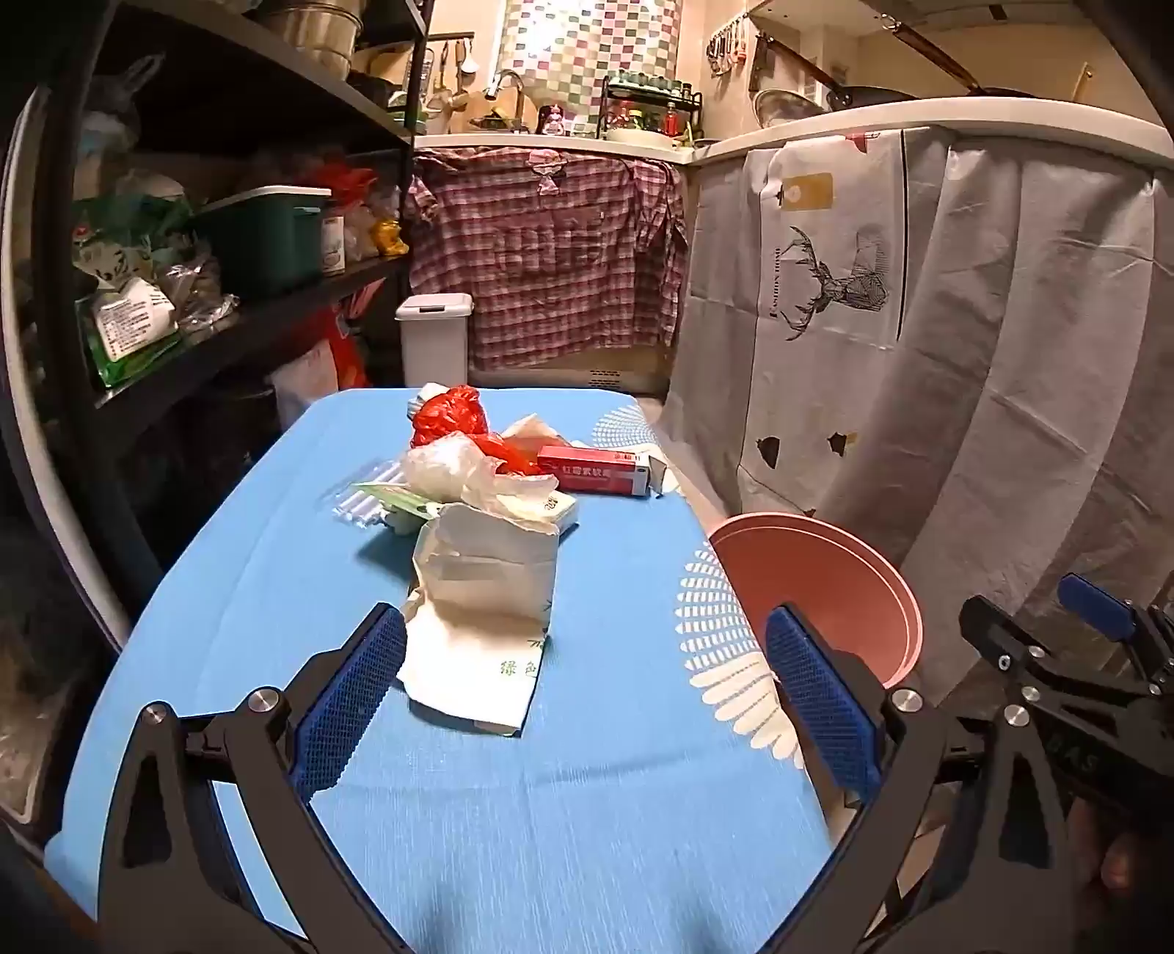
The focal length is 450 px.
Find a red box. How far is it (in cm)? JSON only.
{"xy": [580, 468], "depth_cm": 42.1}
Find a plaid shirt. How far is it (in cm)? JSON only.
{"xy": [569, 249], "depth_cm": 118.3}
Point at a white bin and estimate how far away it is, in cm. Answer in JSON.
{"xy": [434, 323], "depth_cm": 102.7}
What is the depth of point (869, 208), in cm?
43.6
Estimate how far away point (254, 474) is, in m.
0.391
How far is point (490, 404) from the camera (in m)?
0.588
